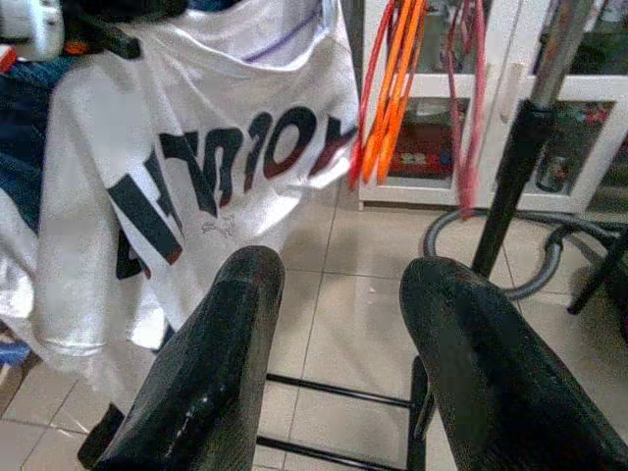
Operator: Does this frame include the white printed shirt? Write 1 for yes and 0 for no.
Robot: 1
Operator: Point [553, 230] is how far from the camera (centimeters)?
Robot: 107 centimetres
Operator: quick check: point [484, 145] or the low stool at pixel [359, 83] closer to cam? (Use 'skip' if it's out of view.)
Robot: skip
